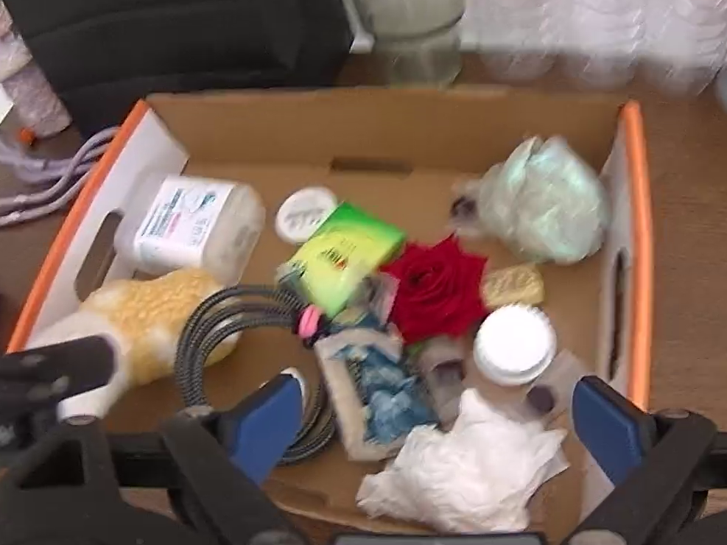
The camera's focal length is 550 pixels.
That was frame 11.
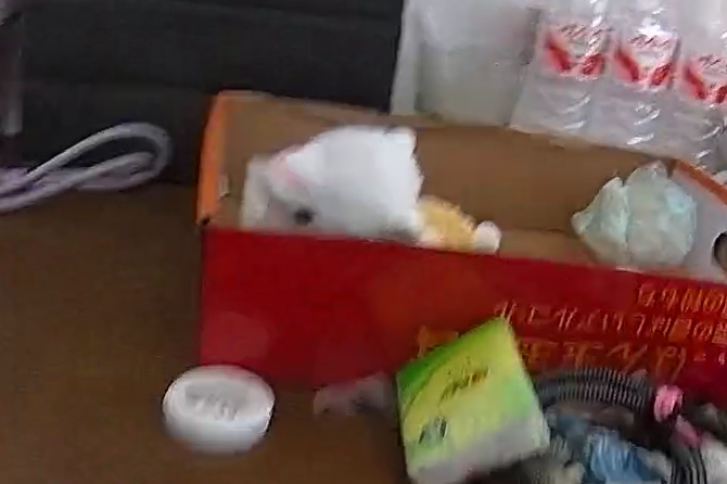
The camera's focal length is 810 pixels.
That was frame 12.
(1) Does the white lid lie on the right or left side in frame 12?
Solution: left
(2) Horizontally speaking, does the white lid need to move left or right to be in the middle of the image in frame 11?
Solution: left
